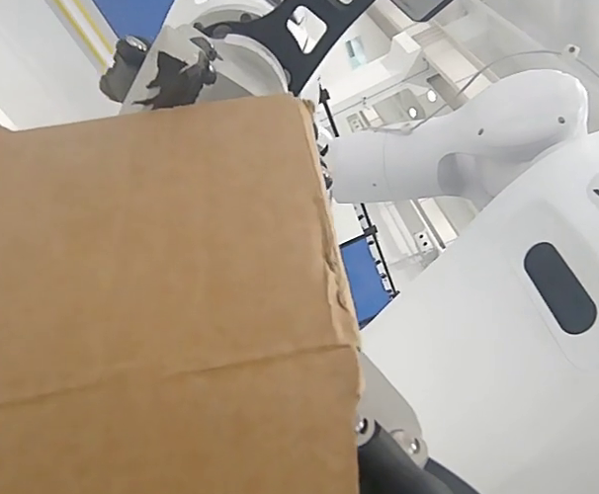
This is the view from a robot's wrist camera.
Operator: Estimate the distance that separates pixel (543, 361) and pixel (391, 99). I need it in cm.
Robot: ~653.8 cm
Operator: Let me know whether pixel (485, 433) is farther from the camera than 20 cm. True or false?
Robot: true
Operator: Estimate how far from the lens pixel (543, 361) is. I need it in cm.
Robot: Its depth is about 28.0 cm.
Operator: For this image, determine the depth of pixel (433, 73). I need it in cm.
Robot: About 629.3 cm from the camera.
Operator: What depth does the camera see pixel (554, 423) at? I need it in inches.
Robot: That's 10.4 in.
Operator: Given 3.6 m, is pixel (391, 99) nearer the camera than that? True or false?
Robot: false
